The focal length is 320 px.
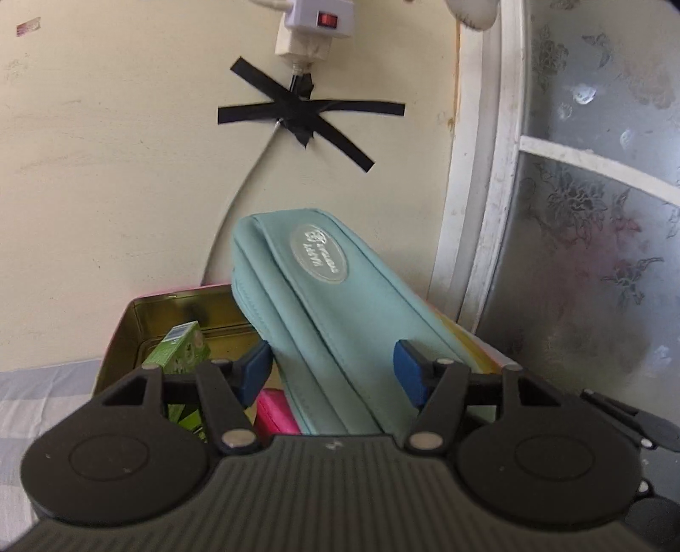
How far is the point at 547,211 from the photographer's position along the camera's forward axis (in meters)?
0.369

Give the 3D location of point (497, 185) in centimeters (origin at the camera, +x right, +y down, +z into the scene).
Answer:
(25.4, -13.4, 42.6)

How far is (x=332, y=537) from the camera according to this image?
37 millimetres

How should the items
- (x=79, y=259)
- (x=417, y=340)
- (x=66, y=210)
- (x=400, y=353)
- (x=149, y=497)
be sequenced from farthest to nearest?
(x=79, y=259) → (x=66, y=210) → (x=417, y=340) → (x=400, y=353) → (x=149, y=497)

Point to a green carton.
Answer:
(182, 352)

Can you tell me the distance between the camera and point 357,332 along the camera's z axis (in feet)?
0.497

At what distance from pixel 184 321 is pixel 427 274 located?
389 millimetres

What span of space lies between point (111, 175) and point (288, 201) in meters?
0.199

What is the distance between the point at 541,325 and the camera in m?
0.408

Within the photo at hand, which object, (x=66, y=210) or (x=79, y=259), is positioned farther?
(x=79, y=259)

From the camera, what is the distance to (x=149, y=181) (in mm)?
271

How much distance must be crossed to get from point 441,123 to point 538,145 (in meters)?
0.149

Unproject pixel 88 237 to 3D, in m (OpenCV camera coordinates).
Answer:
(-0.252, -0.037, 0.257)

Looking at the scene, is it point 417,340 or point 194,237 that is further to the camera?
point 194,237

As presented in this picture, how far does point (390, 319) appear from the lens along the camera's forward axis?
6.34 inches

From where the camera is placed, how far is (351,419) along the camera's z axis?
11.9 cm

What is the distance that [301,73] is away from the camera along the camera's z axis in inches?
11.37

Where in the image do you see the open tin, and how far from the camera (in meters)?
(126,336), 0.271 meters

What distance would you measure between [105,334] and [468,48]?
62.5 cm
